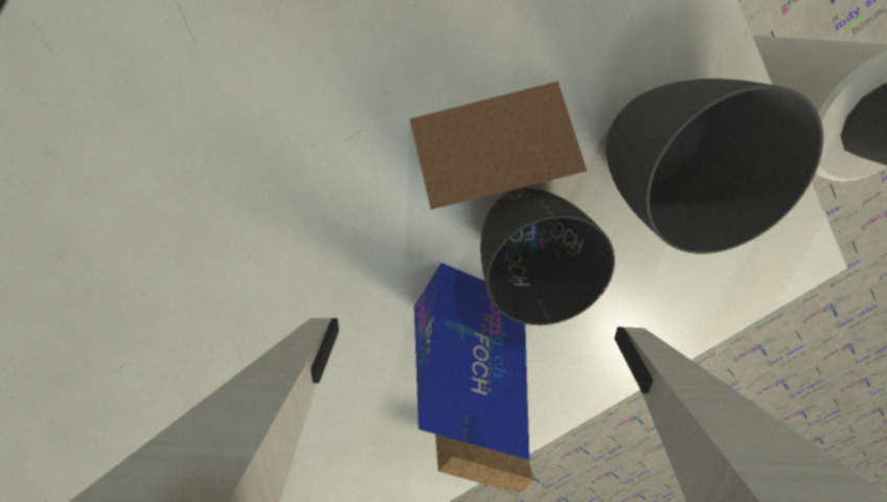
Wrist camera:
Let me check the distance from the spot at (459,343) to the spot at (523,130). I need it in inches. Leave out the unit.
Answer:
6.0
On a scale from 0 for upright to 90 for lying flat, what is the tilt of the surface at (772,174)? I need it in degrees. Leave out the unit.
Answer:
3
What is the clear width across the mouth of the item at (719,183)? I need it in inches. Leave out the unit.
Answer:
3.6
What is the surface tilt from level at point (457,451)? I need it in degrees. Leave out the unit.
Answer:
89
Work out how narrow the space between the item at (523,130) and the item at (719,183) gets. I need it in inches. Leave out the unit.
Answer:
0.8
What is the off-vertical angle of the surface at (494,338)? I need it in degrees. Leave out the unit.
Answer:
22
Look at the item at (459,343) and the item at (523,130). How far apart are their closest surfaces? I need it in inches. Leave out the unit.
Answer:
2.6
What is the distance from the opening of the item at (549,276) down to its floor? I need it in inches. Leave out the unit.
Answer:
2.8
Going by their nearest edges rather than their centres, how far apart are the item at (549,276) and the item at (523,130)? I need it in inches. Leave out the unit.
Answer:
0.4
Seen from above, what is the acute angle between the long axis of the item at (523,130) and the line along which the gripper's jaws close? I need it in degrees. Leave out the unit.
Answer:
14
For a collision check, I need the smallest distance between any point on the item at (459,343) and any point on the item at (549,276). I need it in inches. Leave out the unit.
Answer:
1.1
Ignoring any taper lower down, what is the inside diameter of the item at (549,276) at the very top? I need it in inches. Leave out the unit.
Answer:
3.1
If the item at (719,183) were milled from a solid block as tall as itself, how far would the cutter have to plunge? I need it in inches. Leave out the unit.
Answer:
3.1
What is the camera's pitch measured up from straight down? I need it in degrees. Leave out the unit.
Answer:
30
